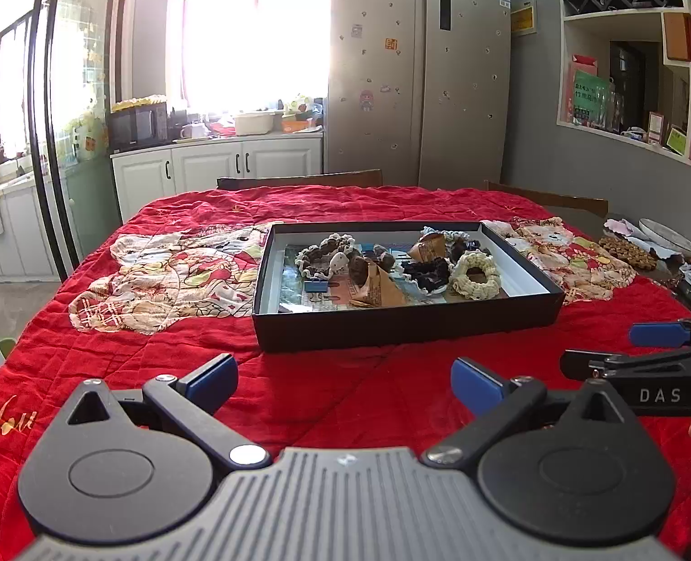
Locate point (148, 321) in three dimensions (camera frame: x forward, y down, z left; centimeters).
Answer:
(32.3, 4.6, 21.6)

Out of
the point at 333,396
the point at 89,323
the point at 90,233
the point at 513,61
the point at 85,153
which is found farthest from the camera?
the point at 90,233

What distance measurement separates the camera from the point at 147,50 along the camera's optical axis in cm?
167.4

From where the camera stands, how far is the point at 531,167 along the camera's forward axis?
1.41 m

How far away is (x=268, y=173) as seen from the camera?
186.3 centimetres

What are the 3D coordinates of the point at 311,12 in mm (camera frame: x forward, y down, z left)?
(1762, -1833, 241)

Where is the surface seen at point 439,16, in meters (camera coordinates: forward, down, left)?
(1.189, -1.246, -0.442)

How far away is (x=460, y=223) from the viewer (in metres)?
0.50

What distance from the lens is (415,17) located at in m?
1.19

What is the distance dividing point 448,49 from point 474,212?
1.15 metres

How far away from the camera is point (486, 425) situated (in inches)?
2.77

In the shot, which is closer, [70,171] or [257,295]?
[257,295]

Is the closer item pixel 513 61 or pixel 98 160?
pixel 513 61

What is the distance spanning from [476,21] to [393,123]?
72.1cm

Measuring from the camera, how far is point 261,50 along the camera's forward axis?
1884 millimetres

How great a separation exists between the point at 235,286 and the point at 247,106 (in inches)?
83.22

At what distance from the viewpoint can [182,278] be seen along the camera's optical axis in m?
0.41

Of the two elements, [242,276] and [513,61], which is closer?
[242,276]

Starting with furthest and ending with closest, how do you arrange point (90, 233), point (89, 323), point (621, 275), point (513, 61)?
point (90, 233)
point (513, 61)
point (621, 275)
point (89, 323)

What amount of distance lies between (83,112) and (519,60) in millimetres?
2585

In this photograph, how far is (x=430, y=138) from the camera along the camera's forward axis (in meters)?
1.50

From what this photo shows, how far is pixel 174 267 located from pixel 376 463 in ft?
1.48

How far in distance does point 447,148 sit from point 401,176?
27.8cm
